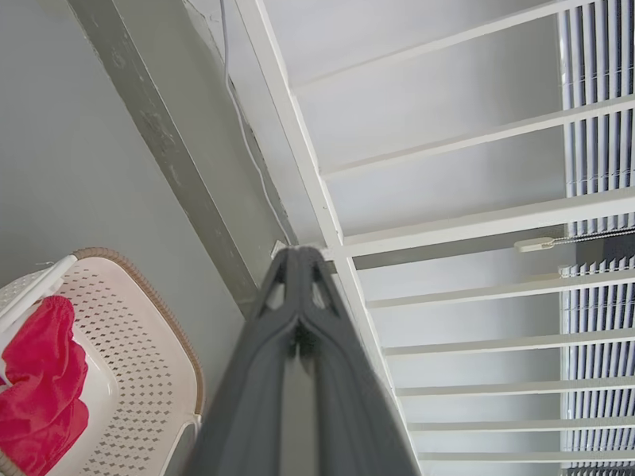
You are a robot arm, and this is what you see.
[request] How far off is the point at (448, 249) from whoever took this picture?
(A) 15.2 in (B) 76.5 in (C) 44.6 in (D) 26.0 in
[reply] (C)
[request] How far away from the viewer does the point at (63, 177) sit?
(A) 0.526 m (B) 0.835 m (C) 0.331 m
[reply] (A)
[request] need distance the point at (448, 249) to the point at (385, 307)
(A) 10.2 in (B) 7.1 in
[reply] (A)
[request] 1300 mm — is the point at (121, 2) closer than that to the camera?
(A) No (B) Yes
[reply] (B)
